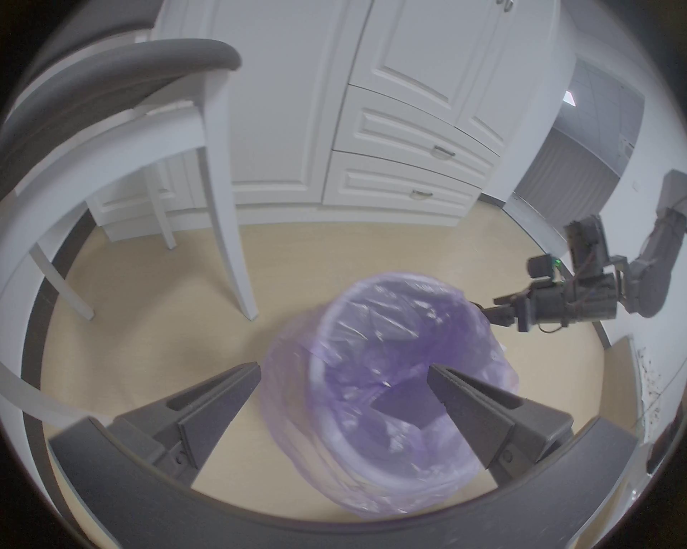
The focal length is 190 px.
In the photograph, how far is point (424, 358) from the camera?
25.9 centimetres

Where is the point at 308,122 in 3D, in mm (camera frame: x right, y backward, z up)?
(-88, -382, 384)

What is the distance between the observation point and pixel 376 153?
0.498m

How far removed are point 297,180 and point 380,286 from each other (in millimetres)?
443

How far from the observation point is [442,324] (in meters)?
0.247

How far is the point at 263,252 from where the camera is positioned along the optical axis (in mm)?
518

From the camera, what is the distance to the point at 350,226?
0.696m

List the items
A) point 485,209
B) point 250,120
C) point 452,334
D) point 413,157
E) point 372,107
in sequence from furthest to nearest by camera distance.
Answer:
point 485,209 > point 413,157 > point 372,107 > point 250,120 > point 452,334

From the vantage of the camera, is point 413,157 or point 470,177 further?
point 470,177

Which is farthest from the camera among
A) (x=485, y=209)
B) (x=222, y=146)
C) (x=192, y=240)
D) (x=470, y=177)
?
(x=485, y=209)

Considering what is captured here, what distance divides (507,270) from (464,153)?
687 millimetres

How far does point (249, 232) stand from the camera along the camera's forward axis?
0.557 metres

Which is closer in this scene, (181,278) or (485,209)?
(181,278)

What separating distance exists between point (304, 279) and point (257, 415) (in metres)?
0.332

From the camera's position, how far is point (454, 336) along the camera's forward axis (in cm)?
23.3

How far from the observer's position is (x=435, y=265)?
0.663 m

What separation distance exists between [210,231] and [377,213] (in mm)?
612

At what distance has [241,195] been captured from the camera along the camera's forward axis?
480 millimetres

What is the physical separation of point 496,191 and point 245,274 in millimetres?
2479

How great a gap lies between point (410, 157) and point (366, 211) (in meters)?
0.255

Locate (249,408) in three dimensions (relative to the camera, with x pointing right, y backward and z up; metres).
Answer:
(-0.170, -0.269, -0.242)

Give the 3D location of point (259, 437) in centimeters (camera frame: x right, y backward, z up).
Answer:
(-14.7, -24.1, -28.3)

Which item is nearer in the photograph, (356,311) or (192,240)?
(356,311)
